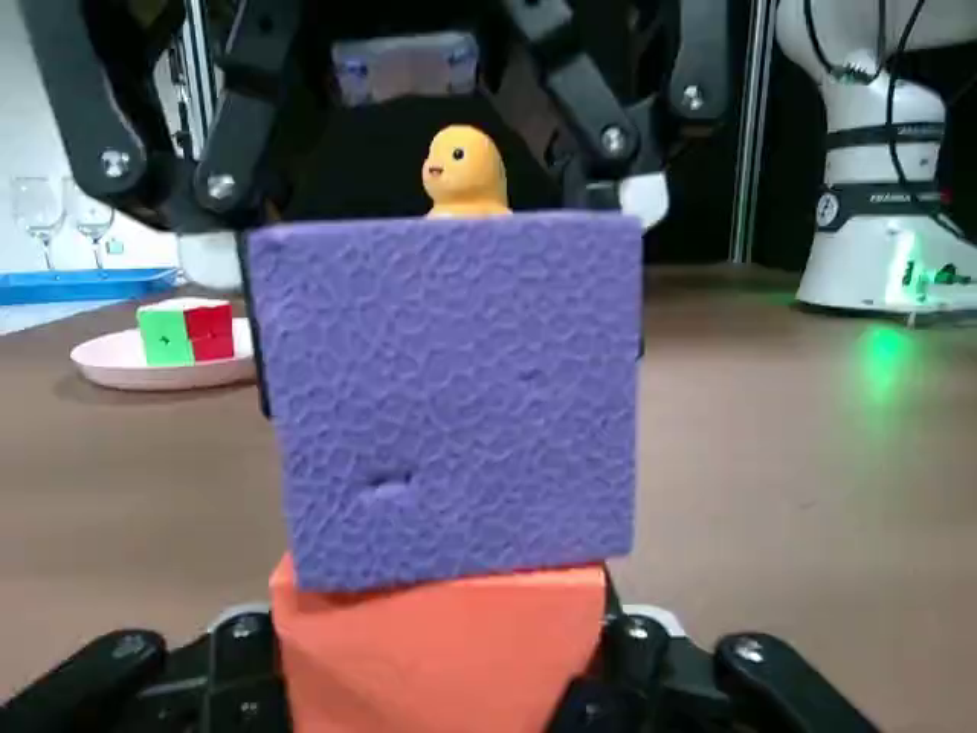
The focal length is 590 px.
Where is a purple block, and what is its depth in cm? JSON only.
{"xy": [449, 359], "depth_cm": 8.4}
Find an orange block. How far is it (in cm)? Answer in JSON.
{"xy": [473, 655], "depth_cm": 9.8}
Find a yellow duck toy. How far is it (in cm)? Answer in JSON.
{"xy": [463, 174], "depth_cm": 79.9}
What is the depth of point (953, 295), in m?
0.640
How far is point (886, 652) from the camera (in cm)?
16.8
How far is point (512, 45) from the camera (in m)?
0.122
